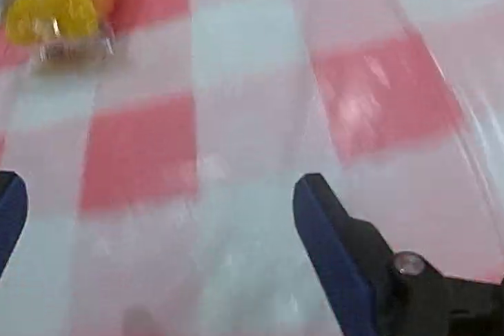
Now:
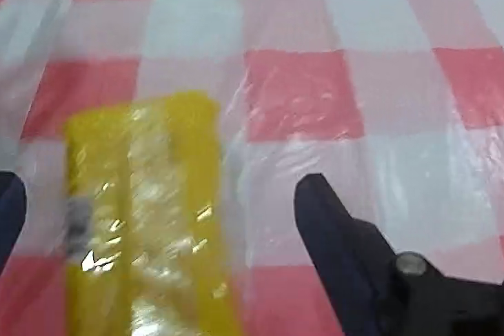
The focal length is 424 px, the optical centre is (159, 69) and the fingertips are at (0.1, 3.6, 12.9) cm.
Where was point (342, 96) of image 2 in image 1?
[429, 80]
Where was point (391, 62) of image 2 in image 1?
[469, 26]
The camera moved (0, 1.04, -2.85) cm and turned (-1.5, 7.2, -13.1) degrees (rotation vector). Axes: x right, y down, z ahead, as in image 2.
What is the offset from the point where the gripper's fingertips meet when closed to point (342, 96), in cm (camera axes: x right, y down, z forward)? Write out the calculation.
Match in image 1: (429, 80)
Lens distortion: too large to triangulate
Estimated depth ≈ 18.7 cm
Right of the camera ≈ 8.6 cm
Down from the camera ≈ 1.3 cm
Offset = (right, down, depth) - fingertips = (8.6, 1.3, 18.7) - (0.1, 3.6, 12.9) = (8.5, -2.3, 5.8) cm
Would the fingertips close on that exact spot? no
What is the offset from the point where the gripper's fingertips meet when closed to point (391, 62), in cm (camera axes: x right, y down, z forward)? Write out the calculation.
Match in image 1: (469, 26)
Lens distortion: too large to triangulate
Estimated depth ≈ 19.7 cm
Right of the camera ≈ 12.1 cm
Down from the camera ≈ -0.4 cm
Offset = (right, down, depth) - fingertips = (12.1, -0.4, 19.7) - (0.1, 3.6, 12.9) = (12.0, -4.0, 6.8) cm
Would the fingertips close on that exact spot? no
